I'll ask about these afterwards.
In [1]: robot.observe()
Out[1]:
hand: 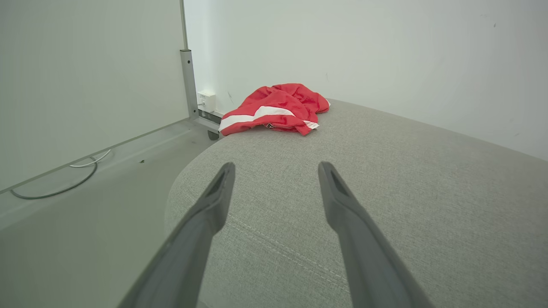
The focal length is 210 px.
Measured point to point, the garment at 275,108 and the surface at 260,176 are sixteen centimetres apart.
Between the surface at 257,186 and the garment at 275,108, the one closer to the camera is the surface at 257,186.
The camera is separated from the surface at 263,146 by thirty-four centimetres.
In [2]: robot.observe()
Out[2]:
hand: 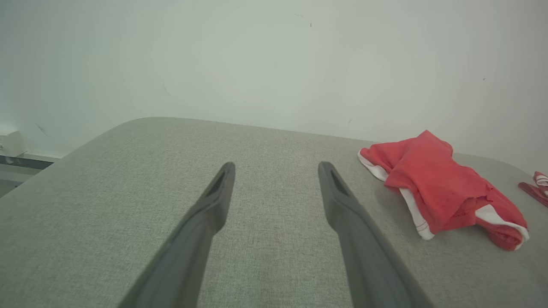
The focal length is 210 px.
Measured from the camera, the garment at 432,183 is twenty-three centimetres away.
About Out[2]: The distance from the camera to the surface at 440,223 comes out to twenty centimetres.
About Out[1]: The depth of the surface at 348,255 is seven centimetres.
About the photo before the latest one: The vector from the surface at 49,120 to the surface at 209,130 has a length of fifty-two centimetres.
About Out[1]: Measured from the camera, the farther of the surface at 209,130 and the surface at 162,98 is the surface at 209,130.
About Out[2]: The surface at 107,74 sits fifty-nine centimetres from the camera.
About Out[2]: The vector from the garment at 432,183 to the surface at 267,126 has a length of fifty centimetres.
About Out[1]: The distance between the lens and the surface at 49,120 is fifty-four centimetres.
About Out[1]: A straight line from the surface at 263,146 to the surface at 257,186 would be nine centimetres long.
